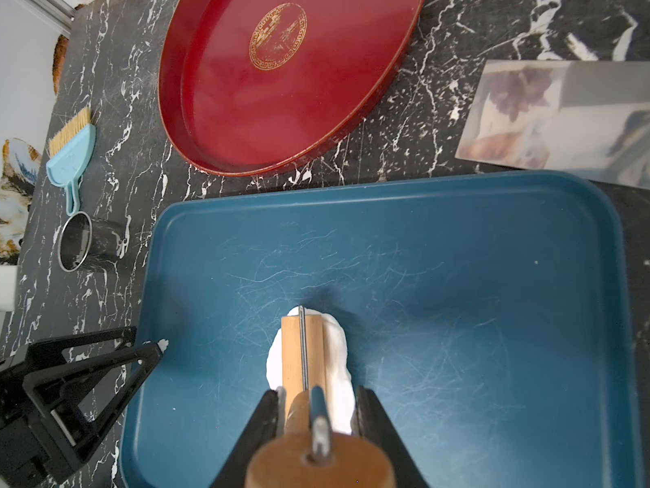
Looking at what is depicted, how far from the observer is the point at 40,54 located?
0.545m

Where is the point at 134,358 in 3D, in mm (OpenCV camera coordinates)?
(-163, 91, 230)

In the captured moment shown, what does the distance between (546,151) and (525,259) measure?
6.8cm

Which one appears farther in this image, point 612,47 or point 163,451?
point 163,451

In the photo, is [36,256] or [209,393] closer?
[209,393]

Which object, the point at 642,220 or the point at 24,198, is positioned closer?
the point at 642,220

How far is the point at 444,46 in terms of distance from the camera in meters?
0.219

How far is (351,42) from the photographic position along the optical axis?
250 mm

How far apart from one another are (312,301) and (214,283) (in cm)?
10.6

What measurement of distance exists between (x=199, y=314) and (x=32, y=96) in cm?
63.4

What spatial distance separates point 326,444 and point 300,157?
204 millimetres

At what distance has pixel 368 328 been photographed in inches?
7.83

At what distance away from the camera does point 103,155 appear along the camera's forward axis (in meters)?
0.396

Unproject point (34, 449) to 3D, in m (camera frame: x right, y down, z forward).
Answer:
(-0.197, 0.130, 0.180)

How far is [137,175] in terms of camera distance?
0.352 m

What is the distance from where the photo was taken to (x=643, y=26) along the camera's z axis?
172 millimetres

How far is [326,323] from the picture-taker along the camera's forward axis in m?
0.181
